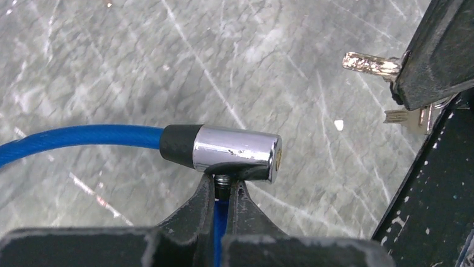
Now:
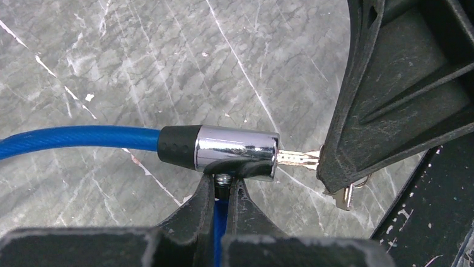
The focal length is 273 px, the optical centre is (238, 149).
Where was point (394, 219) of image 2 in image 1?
[388, 230]
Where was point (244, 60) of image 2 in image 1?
[212, 68]
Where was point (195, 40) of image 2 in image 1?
[153, 51]
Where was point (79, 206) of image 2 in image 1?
hidden
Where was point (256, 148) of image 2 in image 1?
moved
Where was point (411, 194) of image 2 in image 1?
[406, 199]
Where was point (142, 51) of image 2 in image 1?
[96, 73]
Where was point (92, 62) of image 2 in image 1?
[41, 95]
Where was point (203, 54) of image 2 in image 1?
[165, 67]
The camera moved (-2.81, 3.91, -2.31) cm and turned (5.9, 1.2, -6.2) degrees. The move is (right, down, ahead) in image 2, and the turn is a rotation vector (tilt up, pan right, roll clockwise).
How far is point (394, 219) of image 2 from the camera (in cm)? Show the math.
Match in image 1: (388, 230)
Lens distortion: small
With the camera's turn undone = (388, 230) rotated by (-5.9, -1.2, 6.2) degrees = (375, 277)
Shift in y = 277 - 219 = 58 px
Pixels from centre = 277 - 149 = 128 px
Depth = (focal length * move down - pixels from centre * move ahead) / shift = (273 * 3.91 - 128 * (-2.31)) / 58 = (1067.43 - (-295.68)) / 58 = 1363.11 / 58 = 23.5 cm
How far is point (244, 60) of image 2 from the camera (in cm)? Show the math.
Match in image 1: (212, 68)
Lens distortion: small
With the camera's turn undone = (212, 68) rotated by (-5.9, -1.2, 6.2) degrees = (214, 95)
Shift in y = 95 - 60 = 35 px
Pixels from centre = 95 - 149 = -54 px
Depth = (focal length * move down - pixels from centre * move ahead) / shift = (273 * 3.91 - (-54) * (-2.31)) / 35 = (1067.43 - 124.74) / 35 = 942.69 / 35 = 26.9 cm
